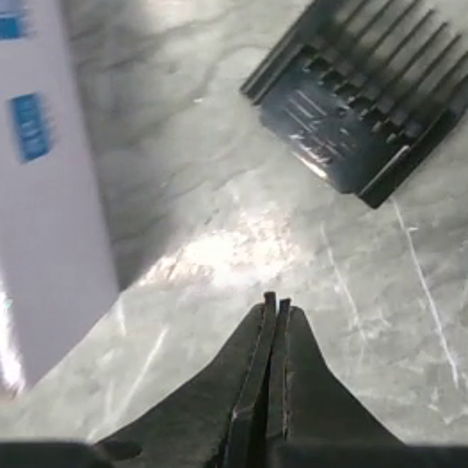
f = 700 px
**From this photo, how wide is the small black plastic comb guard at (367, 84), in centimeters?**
Somewhere near 5.0 cm.

